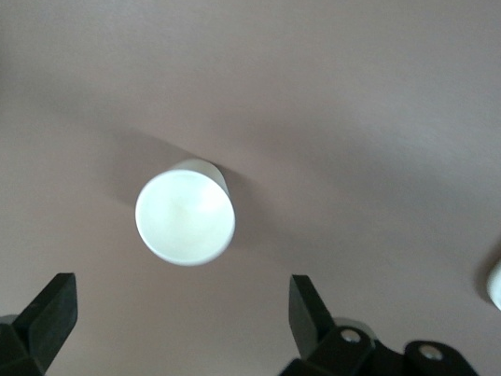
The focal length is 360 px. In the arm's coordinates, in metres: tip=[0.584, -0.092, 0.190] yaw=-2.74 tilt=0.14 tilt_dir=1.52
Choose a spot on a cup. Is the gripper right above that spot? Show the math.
Cup: pixel (184, 216)
Spot straight below the gripper: (202, 198)
Offset right in the picture ≈ -0.015 m
Offset up in the picture ≈ -0.015 m
Picture right, in the arm's axes = (cos(yaw), sin(yaw)) = (cos(-2.74), sin(-2.74)) = (-0.920, -0.391)
Picture up, in the arm's axes = (-sin(yaw), cos(yaw)) = (0.391, -0.920)
Move = offset right × picture right + offset up × picture up = -0.015 × (-0.920, -0.391) + (-0.015) × (0.391, -0.920) = (0.008, 0.020) m
Target = tip + move = (0.584, -0.092) + (0.008, 0.020) = (0.592, -0.072) m
Distance to move = √(0.008² + 0.020²) = 0.022 m
Lined up (within 0.02 m)? 0.022 ≥ 0.02, so no
